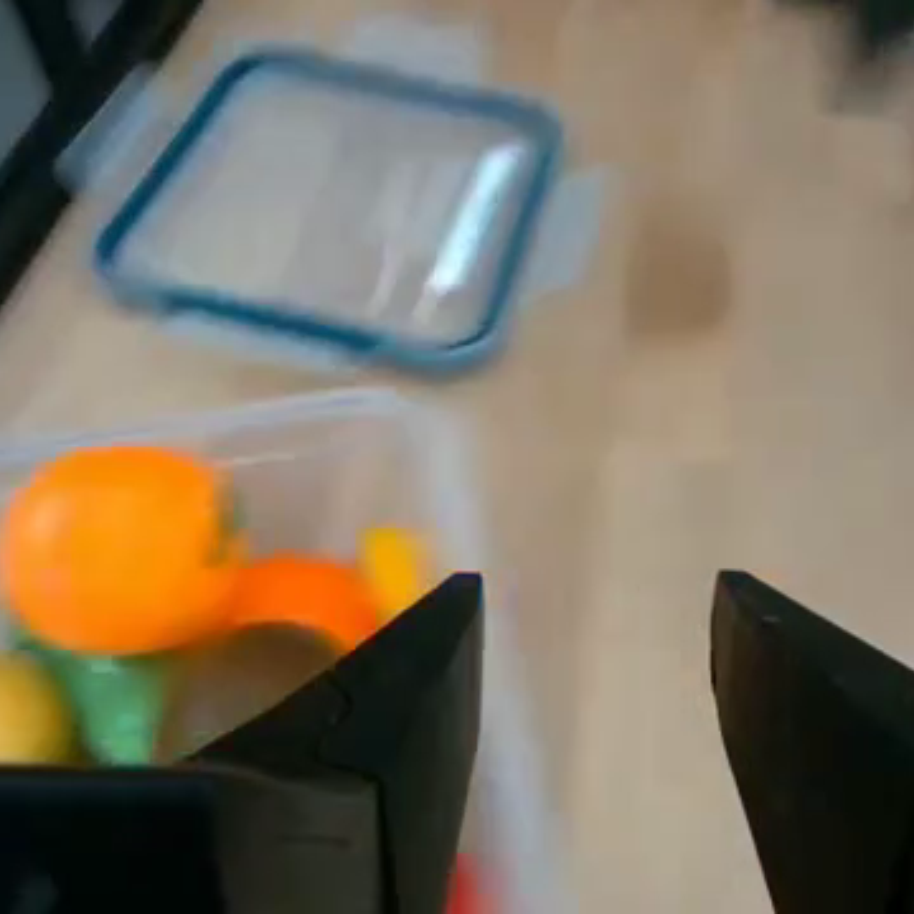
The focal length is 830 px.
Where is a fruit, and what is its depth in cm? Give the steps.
Location: (120, 547)
Endpoints: (119, 448), (119, 653)
Size in the image = 653 − 448 = 205 px
Actual size ≈ 4.9 cm
Depth = focal length × actual size ÷ size in the image = 830 × 4.9 ÷ 205 = 19.8 cm
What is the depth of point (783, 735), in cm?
8.1
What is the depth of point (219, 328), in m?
0.32
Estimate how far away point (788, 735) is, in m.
0.08
